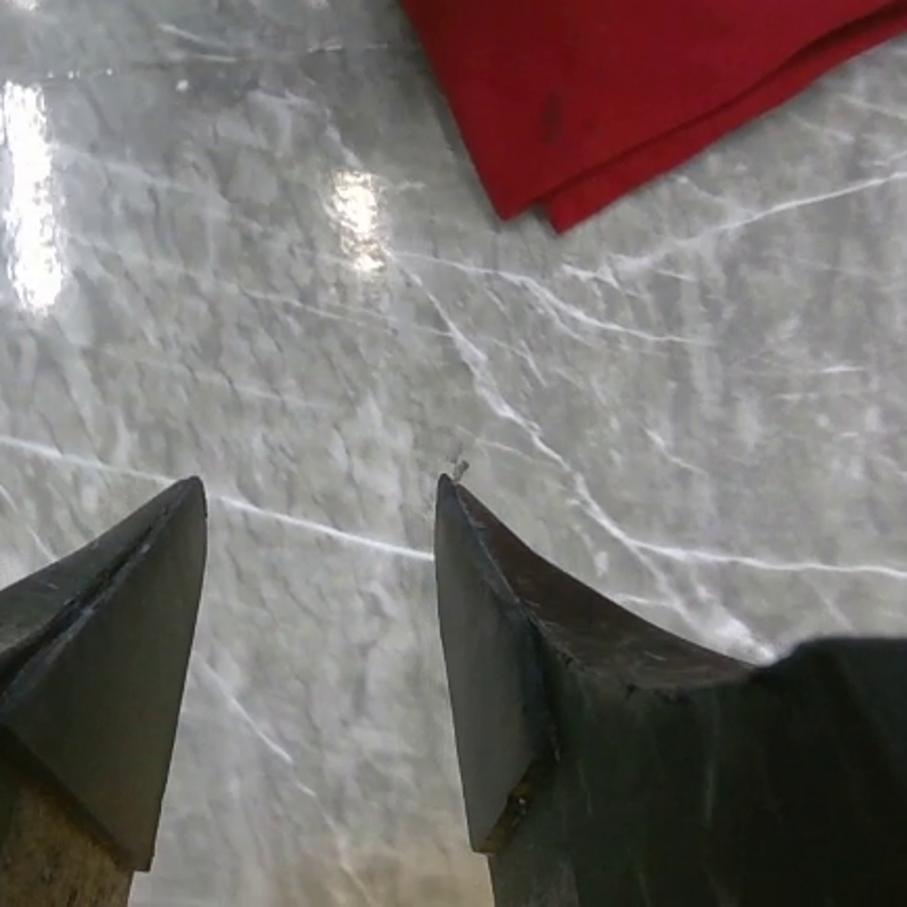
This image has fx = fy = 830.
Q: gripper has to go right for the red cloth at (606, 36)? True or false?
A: true
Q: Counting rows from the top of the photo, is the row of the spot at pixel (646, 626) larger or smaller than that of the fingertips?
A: larger
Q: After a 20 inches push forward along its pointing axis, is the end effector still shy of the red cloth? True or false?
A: false
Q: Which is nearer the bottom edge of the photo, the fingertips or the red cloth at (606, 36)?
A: the fingertips
